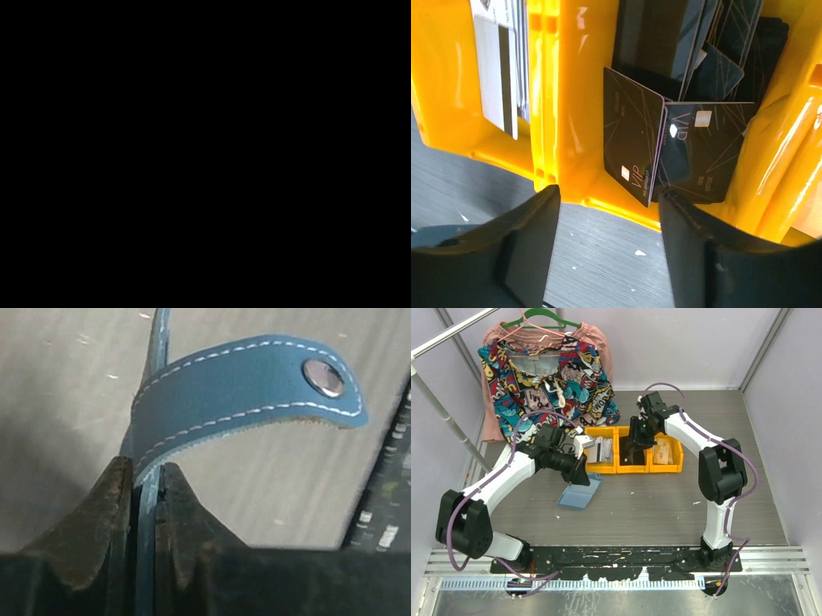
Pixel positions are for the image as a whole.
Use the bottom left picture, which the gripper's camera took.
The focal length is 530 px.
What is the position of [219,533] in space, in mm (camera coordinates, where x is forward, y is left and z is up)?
(95, -2, -12)

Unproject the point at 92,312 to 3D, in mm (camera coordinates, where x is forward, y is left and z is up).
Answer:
(243, 54, 71)

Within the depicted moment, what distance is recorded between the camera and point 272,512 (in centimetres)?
31.0

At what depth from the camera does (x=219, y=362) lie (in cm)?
10.4

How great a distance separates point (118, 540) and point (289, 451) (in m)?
0.23

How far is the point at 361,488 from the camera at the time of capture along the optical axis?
339 mm

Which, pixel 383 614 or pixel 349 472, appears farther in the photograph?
pixel 349 472

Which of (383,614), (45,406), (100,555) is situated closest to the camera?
(383,614)

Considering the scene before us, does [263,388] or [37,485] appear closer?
[263,388]

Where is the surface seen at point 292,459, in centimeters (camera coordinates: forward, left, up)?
(31.1, -4.8, 0.2)

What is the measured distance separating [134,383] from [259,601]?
0.23 meters

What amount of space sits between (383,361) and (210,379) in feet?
0.84

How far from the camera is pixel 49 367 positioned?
0.780 feet

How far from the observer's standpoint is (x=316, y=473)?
32.0 centimetres

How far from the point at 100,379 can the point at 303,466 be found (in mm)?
132

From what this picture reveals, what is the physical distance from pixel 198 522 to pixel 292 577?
2.59 inches

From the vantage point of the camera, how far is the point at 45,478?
24.6cm

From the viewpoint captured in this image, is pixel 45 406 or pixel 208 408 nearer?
pixel 208 408

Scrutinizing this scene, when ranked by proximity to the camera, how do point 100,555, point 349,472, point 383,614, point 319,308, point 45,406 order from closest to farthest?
point 383,614
point 100,555
point 45,406
point 319,308
point 349,472

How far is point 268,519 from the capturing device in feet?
1.02

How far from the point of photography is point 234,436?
291 mm

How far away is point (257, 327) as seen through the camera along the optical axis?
0.29m
